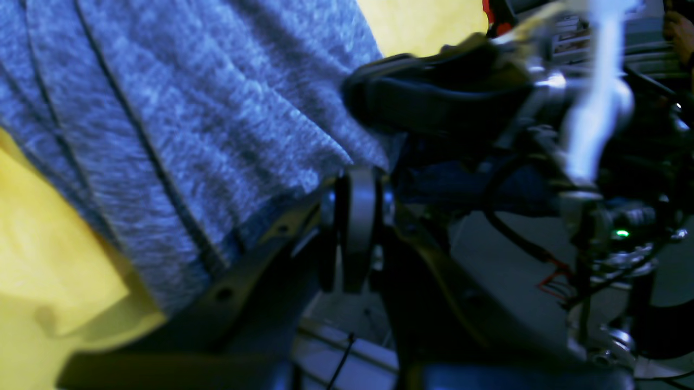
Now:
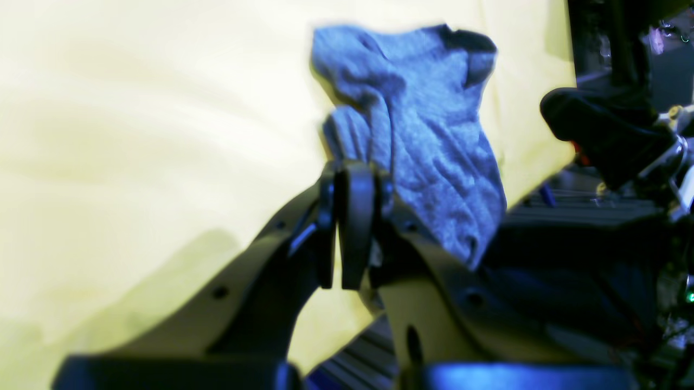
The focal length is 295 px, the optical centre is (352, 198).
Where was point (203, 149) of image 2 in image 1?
out of view
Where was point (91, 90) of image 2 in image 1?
out of view
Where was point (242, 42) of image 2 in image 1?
out of view
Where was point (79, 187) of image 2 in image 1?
out of view
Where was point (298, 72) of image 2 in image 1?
out of view
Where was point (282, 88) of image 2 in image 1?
out of view
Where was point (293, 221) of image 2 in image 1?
on the gripper
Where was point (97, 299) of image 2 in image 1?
out of view
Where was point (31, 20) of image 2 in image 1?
out of view
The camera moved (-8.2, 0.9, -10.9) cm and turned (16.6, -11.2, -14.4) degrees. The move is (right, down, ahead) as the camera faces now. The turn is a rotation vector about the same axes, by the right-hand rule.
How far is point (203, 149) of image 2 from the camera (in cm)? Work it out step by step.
Same point in image 1: out of view, so can't triangulate
Estimated depth ≈ 18.2 cm
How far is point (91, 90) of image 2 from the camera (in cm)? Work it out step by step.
Same point in image 1: out of view, so can't triangulate
Estimated depth ≈ 14.7 cm
